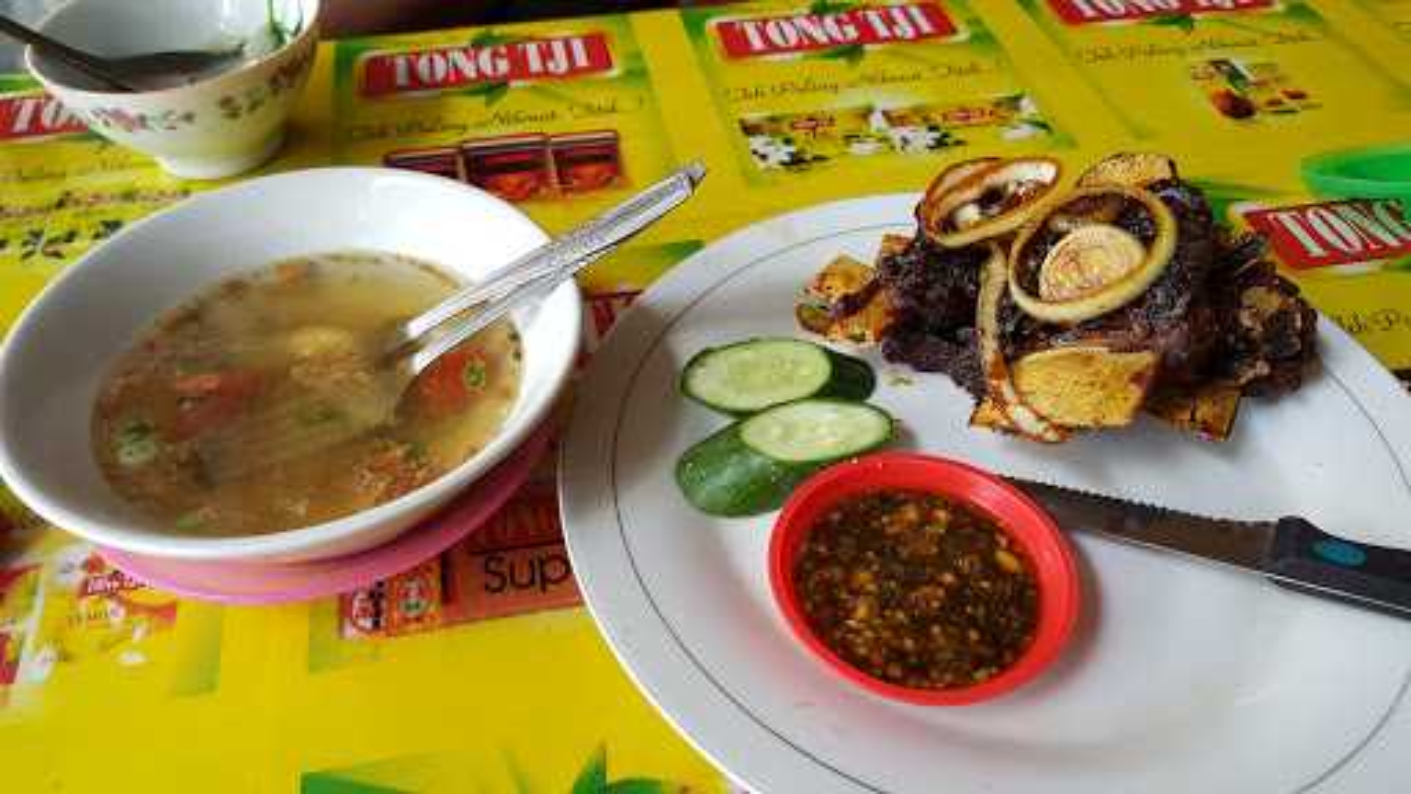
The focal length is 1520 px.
> is the red sauce bowl at (968, 494) thinner than 20 centimetres across
Yes or no?
yes
> Compute the depth of the cucumber slice at (775, 453) in camera coordinates. (in centimeters)
42.1
> From this vantage point, how far off is the red sauce bowl at (968, 494)? (in centimeters)
41.7
> Actual length of the cucumber slice at (775, 453), please. (in centimeters)
6.0
